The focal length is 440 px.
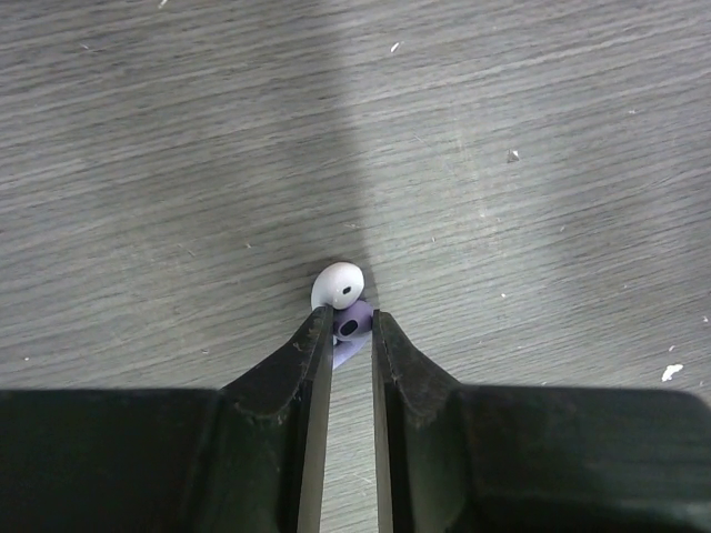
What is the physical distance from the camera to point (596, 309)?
0.176 m

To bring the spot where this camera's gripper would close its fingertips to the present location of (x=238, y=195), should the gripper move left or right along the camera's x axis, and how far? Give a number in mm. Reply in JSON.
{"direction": "left", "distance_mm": 35}

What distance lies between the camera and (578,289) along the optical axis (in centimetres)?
17.2

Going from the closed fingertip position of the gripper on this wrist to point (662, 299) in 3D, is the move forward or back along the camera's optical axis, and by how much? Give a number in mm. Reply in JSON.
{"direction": "forward", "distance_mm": 31}

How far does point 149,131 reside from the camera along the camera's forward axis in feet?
0.422

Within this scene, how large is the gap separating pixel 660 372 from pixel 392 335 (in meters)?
0.152

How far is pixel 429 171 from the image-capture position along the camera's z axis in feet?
0.480

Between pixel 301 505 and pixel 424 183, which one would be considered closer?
pixel 301 505

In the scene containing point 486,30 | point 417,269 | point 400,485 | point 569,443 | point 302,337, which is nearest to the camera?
point 569,443

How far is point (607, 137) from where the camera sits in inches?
6.00

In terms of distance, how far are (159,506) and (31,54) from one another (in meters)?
0.138

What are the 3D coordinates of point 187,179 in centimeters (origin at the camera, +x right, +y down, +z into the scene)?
(-5.2, -2.8, 13.5)

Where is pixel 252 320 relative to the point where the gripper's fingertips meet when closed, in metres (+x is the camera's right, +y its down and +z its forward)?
(-0.034, 0.001, 0.005)

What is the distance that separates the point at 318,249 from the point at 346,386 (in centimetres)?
5.7

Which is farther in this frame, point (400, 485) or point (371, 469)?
point (371, 469)

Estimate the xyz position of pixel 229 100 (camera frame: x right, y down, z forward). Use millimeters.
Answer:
(-38, -50, 129)

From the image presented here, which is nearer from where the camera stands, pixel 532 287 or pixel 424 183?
pixel 424 183

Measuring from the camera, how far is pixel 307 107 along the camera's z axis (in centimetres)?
13.4

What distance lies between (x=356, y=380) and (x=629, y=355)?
0.394 feet

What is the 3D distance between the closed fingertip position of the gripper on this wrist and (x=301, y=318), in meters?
0.019

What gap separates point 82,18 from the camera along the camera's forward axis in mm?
117

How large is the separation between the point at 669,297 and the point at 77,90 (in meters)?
0.227

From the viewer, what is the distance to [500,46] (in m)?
0.137

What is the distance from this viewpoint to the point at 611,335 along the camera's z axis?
0.182 metres

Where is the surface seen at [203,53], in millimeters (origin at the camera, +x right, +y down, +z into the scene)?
(-44, -62, 124)

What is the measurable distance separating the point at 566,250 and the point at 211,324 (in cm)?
13.3

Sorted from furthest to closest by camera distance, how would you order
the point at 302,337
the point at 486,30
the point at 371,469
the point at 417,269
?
the point at 371,469 > the point at 417,269 > the point at 486,30 > the point at 302,337
